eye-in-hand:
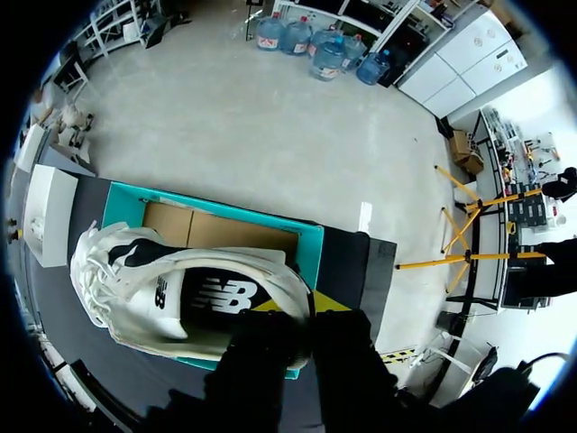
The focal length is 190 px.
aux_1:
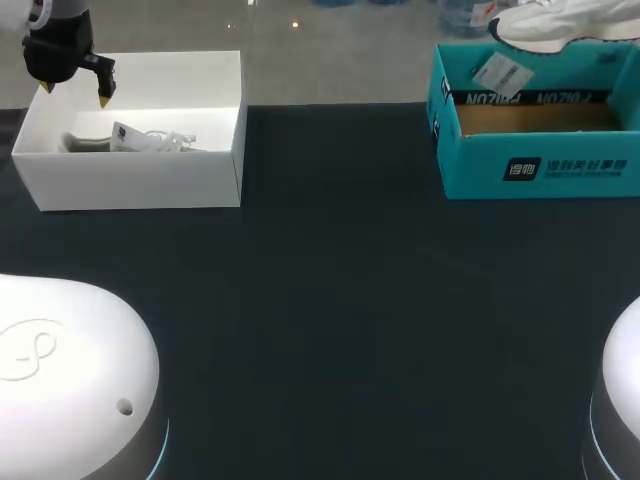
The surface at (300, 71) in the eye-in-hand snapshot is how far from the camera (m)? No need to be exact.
1.4 m
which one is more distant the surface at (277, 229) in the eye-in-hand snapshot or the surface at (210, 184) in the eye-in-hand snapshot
The surface at (210, 184) in the eye-in-hand snapshot
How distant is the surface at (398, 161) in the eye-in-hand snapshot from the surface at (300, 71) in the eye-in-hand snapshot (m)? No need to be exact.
1.3 m
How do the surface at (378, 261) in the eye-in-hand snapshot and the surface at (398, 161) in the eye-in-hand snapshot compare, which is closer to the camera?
The surface at (378, 261) in the eye-in-hand snapshot
